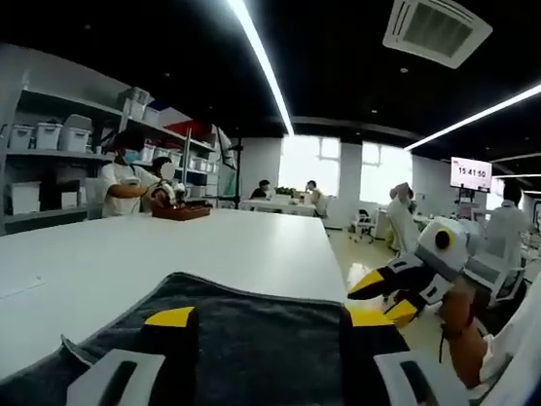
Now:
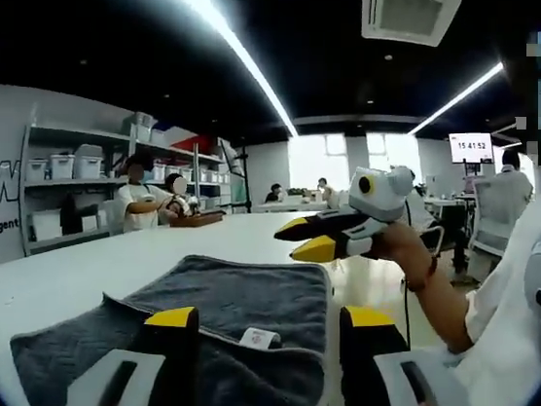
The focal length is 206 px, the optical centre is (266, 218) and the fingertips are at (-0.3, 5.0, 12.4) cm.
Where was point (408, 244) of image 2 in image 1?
[456, 297]
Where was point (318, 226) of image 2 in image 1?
[390, 281]
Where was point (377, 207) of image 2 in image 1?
[449, 266]
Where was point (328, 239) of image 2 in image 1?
[410, 306]
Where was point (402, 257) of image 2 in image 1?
[451, 308]
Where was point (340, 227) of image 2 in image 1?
[410, 283]
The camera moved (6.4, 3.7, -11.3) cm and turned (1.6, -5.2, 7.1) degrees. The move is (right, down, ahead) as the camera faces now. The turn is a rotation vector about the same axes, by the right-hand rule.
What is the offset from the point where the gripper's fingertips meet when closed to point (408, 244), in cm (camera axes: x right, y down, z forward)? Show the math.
Match in image 1: (456, 297)
Lens distortion: too large to triangulate
Depth: about 25.3 cm
Right of the camera: about 21.3 cm
Down from the camera: about 4.0 cm
Offset = (right, down, depth) - fingertips = (21.3, 4.0, 25.3) - (-0.3, 5.0, 12.4) = (21.6, -1.0, 12.9) cm
Would the fingertips close on that exact spot? no
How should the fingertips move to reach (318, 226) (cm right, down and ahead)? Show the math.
Match in image 1: (390, 281)
Lens distortion: too large to triangulate
Depth: about 26.9 cm
Right of the camera: about 7.0 cm
Down from the camera: about 1.1 cm
Offset = (right, down, depth) - fingertips = (7.0, 1.1, 26.9) - (-0.3, 5.0, 12.4) = (7.3, -3.9, 14.5) cm
Would the fingertips close on that exact spot? no
